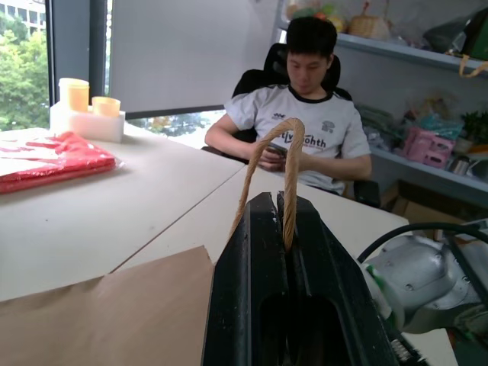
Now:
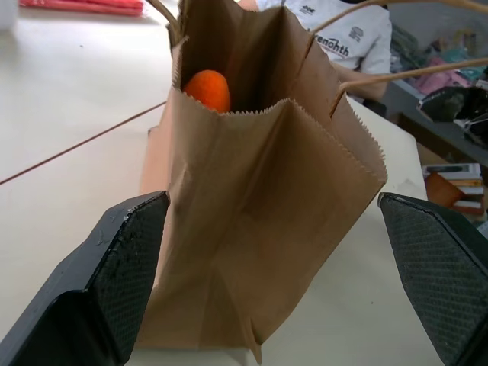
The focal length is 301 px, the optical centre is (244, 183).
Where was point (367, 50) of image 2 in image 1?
[343, 138]
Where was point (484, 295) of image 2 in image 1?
on the gripper
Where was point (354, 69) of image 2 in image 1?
[336, 157]
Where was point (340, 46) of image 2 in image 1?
[316, 140]
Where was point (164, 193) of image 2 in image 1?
on the gripper
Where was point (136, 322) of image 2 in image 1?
on the gripper
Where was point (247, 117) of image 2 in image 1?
moved
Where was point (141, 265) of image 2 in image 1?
on the gripper
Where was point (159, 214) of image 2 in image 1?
on the gripper
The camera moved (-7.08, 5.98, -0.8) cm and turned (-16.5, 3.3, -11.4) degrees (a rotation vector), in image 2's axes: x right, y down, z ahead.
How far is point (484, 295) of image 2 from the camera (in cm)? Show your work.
Match in image 1: it moves with the camera, so can't triangulate
Estimated depth ≈ 5.8 cm
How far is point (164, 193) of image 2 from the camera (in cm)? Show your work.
Match in image 1: it moves with the camera, so can't triangulate
Estimated depth ≈ 8.8 cm
